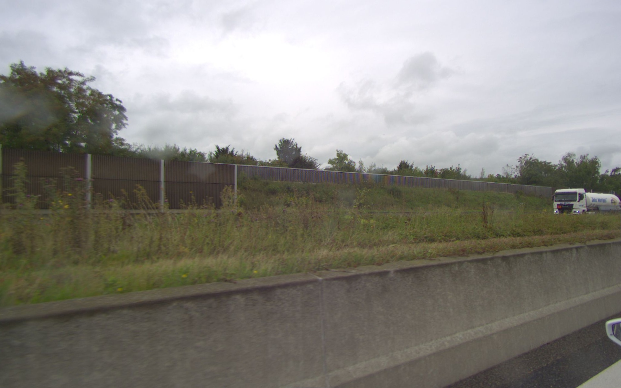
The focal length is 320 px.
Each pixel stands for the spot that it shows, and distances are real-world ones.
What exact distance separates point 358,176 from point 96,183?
27959 millimetres

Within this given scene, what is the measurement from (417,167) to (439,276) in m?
50.3

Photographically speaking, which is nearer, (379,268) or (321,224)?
(379,268)

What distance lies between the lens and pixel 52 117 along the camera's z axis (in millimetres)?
24034

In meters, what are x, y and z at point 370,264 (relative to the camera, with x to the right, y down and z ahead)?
(0.47, 0.53, 2.57)

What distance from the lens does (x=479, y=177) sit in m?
60.2

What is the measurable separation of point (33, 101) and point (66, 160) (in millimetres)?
9000

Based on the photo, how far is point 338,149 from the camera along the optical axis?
1704 inches

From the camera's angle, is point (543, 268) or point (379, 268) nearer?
point (379, 268)

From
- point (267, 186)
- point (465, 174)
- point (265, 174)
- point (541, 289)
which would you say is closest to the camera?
point (541, 289)

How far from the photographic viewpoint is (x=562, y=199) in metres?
37.6

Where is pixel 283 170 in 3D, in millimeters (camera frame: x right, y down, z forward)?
(-3218, -2781, 35399)

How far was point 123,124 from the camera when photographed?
39909mm

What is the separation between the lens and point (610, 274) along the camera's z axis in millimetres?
4603

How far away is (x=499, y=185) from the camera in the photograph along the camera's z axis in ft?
179

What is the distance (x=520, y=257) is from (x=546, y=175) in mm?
80132

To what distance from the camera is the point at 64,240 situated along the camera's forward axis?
3.59 meters

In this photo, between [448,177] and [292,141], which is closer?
[292,141]

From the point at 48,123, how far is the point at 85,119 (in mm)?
3287

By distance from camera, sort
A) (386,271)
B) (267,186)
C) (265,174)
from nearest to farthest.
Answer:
(386,271)
(267,186)
(265,174)

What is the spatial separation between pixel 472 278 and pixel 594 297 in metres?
2.52

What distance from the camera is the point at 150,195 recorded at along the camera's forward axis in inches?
821

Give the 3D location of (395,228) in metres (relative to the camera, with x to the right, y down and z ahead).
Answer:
(1.50, 0.55, 5.80)
